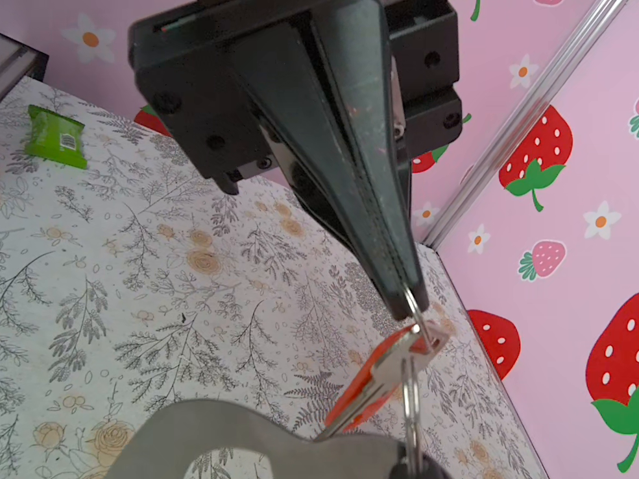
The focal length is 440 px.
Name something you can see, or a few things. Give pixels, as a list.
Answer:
- keyring (388, 367)

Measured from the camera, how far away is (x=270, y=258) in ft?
2.032

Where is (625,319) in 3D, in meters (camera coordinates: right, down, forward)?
(0.440, 0.108, 0.549)

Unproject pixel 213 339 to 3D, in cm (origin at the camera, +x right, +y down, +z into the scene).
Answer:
(-10.0, 9.5, 47.6)

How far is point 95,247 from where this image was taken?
495 millimetres

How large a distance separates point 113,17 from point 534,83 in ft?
2.318

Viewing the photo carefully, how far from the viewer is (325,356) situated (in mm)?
529

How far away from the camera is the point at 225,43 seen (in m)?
0.131

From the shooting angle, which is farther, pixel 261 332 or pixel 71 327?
pixel 261 332

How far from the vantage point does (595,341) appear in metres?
0.582

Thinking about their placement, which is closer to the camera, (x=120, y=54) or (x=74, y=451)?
(x=74, y=451)

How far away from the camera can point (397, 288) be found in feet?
0.344

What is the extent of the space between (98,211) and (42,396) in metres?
0.218

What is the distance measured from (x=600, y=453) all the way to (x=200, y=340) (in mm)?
531

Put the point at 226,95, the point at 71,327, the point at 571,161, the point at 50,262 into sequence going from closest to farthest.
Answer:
the point at 226,95 → the point at 71,327 → the point at 50,262 → the point at 571,161

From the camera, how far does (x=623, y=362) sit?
0.535m

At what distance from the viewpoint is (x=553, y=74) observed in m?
0.767

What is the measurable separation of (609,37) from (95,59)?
0.848 meters
